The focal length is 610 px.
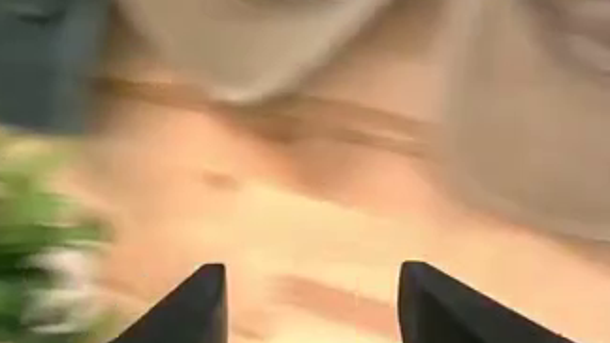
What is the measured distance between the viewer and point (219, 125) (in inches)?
15.03

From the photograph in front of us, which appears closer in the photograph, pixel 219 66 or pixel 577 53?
pixel 577 53

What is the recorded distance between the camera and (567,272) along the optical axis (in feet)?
1.017

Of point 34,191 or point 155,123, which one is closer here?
point 34,191

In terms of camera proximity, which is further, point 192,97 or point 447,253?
point 192,97

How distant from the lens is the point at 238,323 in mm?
357

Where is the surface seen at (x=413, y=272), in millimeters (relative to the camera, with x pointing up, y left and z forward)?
(-17, -17, 101)

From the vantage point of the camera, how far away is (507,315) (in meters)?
0.083

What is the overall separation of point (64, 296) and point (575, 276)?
0.259 m

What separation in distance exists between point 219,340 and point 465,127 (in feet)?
0.877

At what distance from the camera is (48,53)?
0.414 metres

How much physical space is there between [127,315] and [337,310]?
5.41 inches

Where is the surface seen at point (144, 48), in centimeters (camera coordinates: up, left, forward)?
(8.3, 10.9, 40.8)

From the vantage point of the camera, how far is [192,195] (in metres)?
0.379

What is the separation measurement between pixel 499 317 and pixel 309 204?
0.899 ft

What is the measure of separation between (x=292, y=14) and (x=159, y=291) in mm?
190

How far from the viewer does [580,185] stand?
31.5 centimetres

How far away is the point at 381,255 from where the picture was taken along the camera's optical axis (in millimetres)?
339

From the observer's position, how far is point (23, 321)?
0.295 meters

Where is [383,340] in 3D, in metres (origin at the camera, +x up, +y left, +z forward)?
(-0.091, -0.042, 0.331)

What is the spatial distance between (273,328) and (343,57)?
16.3cm
